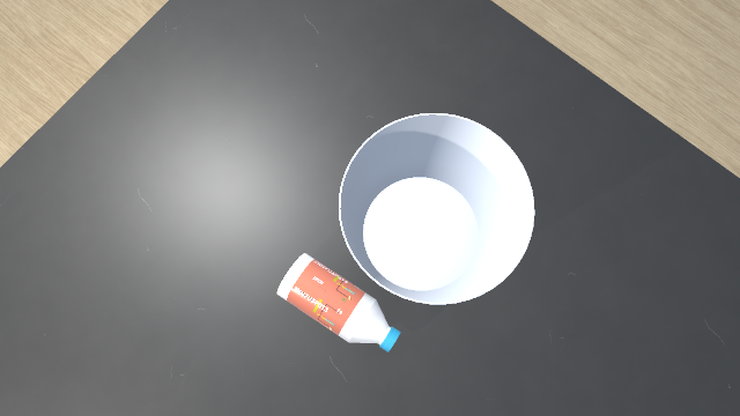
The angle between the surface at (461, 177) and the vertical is 8°.
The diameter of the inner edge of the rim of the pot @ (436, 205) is 8 in.
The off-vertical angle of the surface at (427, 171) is 9°.
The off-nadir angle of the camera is 12°.
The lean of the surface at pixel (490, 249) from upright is 8°.
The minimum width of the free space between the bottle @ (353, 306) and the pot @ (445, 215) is 1 in.
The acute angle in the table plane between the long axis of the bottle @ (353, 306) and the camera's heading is 57°.
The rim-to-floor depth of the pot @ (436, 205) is 7 in.
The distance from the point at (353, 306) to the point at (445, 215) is 7 in.
